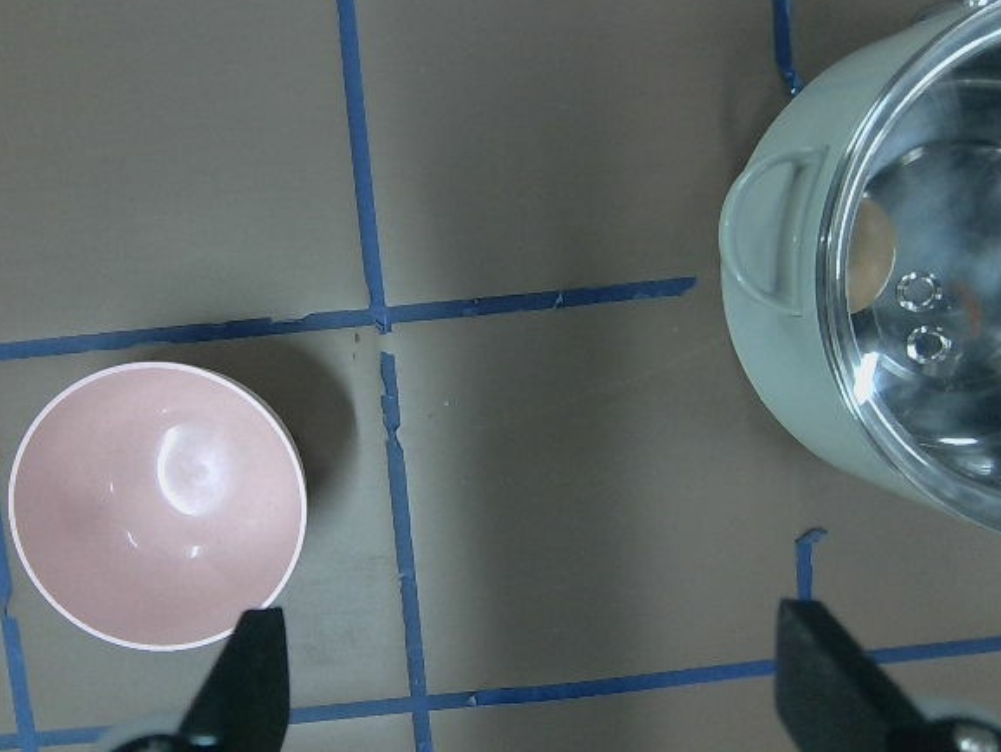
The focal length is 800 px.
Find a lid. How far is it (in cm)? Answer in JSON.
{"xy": [915, 271], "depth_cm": 43.1}
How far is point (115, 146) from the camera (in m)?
0.450
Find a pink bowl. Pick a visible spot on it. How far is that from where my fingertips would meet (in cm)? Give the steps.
Where the fingertips would meet: pixel (525, 626), depth: about 16.0 cm
Pink bowl: pixel (156, 491), depth: about 46.2 cm
Ahead = object depth - fingertip depth = 46.2 - 16.0 = 30.2 cm
Right of the fingertips: about -19.1 cm
Down from the fingertips: about 3.2 cm
Distance = sqrt(ahead^2 + right^2 + down^2) = sqrt(30.2^2 + (-19.1)^2 + 3.2^2) = 35.9 cm
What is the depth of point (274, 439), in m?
0.448
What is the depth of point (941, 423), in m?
0.421
